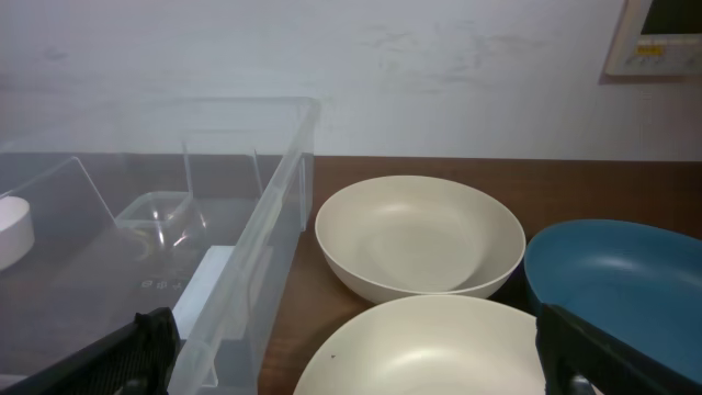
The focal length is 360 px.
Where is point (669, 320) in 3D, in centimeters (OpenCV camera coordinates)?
(27.3, 10.6, 29.9)

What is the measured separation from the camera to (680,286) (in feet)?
1.043

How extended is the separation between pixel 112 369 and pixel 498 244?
346mm

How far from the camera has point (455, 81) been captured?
553 mm

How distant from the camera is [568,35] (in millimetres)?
505

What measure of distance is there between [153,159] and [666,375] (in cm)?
53.9

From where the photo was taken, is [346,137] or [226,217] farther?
[346,137]

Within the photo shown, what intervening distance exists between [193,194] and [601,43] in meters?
0.618

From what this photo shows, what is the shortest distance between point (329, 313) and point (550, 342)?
9.99 inches

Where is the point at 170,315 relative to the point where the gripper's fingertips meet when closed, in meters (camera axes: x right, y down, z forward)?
(-0.047, -0.003, 0.000)

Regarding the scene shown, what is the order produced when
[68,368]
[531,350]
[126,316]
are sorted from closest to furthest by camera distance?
1. [68,368]
2. [531,350]
3. [126,316]

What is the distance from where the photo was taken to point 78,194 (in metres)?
0.387

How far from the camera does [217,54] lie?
56.2 centimetres

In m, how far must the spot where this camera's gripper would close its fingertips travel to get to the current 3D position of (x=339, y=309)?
0.238

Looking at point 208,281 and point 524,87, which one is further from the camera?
point 524,87

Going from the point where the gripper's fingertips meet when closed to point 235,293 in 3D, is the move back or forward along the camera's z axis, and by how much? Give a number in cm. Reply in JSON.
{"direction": "forward", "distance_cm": 7.5}

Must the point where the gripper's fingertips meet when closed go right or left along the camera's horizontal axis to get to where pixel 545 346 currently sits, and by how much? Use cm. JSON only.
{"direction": "right", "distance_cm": 4.8}

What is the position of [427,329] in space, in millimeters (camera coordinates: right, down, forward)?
(59, 100, 265)

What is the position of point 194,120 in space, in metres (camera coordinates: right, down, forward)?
(-0.198, -0.098, 0.458)

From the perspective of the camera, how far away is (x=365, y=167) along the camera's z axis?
58.6 cm

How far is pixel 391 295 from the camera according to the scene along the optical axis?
284 mm

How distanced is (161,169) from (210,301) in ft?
1.301

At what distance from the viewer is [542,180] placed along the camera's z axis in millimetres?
535

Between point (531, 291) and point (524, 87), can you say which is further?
point (524, 87)

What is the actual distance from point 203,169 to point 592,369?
48.9 cm

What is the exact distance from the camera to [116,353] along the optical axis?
74mm

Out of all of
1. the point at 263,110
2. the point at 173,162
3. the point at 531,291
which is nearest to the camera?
the point at 531,291
